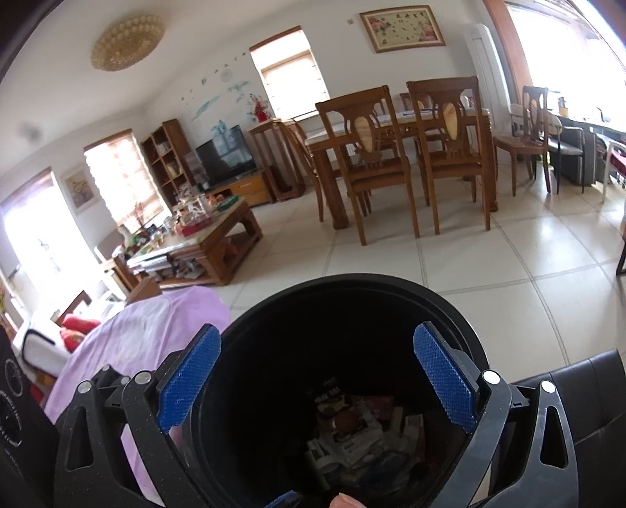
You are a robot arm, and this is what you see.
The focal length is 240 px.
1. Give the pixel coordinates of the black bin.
(461, 324)
